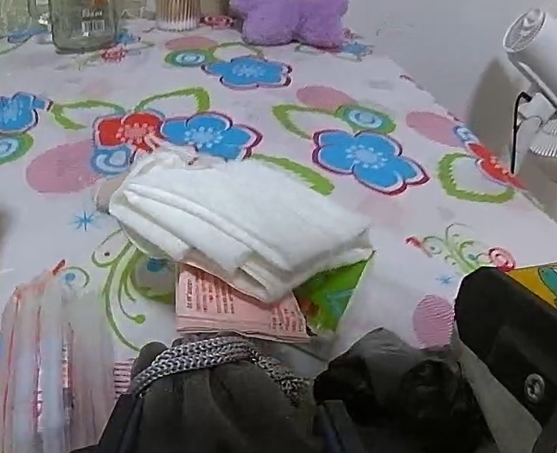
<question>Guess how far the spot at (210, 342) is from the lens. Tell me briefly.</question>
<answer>Looks like 0.130 meters.</answer>
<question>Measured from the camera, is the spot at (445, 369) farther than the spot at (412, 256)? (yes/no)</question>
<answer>No</answer>
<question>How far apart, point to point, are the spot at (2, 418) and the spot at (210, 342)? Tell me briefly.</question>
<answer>roughly 0.078 meters</answer>
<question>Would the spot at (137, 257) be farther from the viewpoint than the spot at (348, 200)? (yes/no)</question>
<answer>No</answer>
